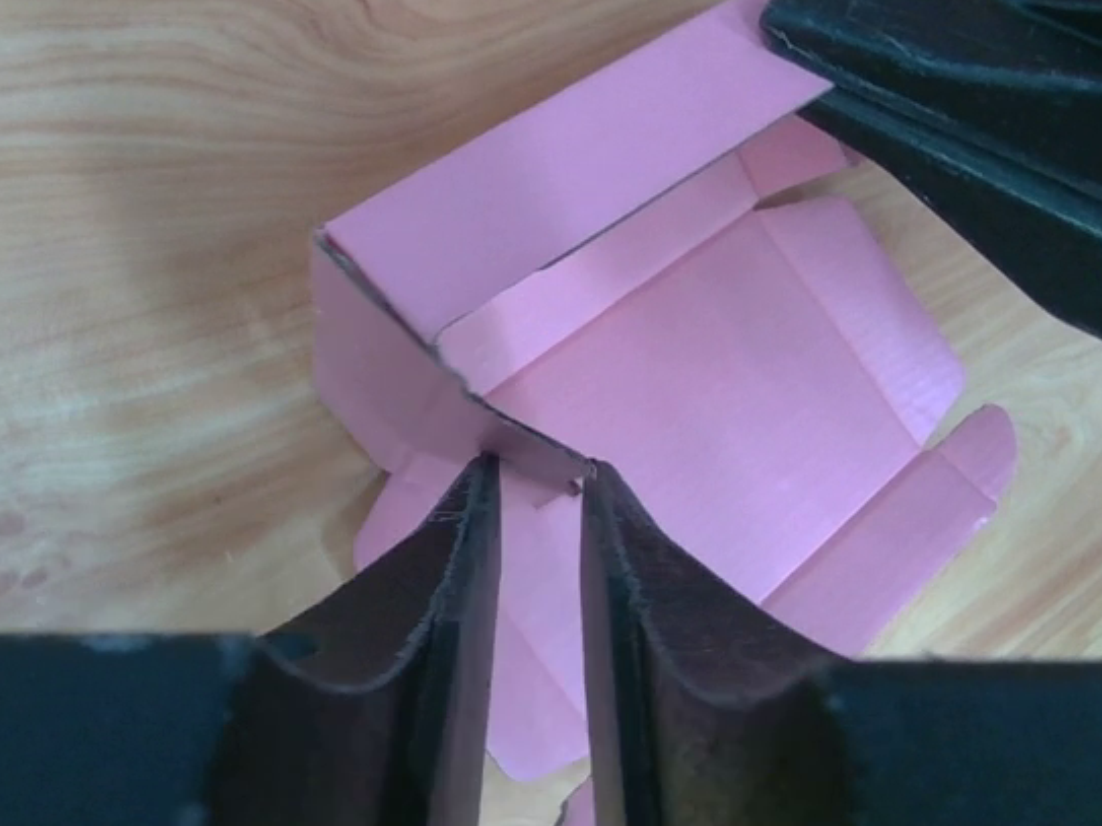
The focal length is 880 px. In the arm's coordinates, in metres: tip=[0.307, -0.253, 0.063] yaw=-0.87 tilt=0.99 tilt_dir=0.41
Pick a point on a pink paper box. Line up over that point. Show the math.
Pink paper box: pixel (577, 311)
Spot straight below the gripper: (441, 458)
Gap right in the image: about 0.032 m
Gap up in the image: about 0.035 m
Image right, in the arm's axes = (cos(yaw), sin(yaw)) = (cos(-0.87), sin(-0.87)) = (0.645, -0.764)
Image up, in the arm's axes = (-sin(yaw), cos(yaw)) = (0.764, 0.645)
Move = gap right * image right + gap up * image up = 0.032 * (0.645, -0.764) + 0.035 * (0.764, 0.645) = (0.047, -0.002) m
Target = tip + move = (0.307, -0.253) + (0.047, -0.002) = (0.354, -0.255) m
Distance to move = sqrt(0.047^2 + (-0.002)^2) = 0.047 m
Lined up to begin with (within 0.02 m)? 0.047 >= 0.02, so no
